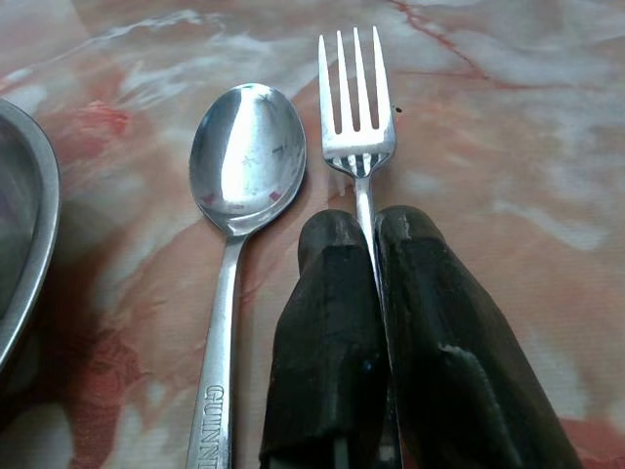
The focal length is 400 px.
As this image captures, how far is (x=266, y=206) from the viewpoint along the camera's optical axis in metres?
0.119

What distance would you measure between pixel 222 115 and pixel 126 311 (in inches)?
2.68

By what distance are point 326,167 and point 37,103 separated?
15.6cm

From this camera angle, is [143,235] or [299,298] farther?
[143,235]

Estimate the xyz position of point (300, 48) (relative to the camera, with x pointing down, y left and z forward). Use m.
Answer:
(-0.092, 0.006, 0.197)

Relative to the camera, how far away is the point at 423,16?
0.202m

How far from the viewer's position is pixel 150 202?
14.0 cm

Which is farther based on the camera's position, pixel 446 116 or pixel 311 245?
pixel 446 116

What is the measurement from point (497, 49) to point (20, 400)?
8.53 inches

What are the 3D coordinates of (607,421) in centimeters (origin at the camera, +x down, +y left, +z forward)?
(4.1, -6.4, 8.5)

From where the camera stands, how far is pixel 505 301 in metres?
0.103

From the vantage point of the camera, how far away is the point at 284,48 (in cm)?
19.9

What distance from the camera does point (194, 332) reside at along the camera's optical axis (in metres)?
0.108

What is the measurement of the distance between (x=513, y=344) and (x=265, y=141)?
0.090 meters

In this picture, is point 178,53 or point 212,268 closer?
point 212,268

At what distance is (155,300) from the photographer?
11.5 cm

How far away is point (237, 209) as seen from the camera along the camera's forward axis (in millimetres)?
120

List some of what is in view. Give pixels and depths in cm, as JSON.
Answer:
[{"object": "fork", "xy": [358, 146], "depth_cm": 13.1}, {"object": "spoon", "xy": [238, 195], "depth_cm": 12.1}]
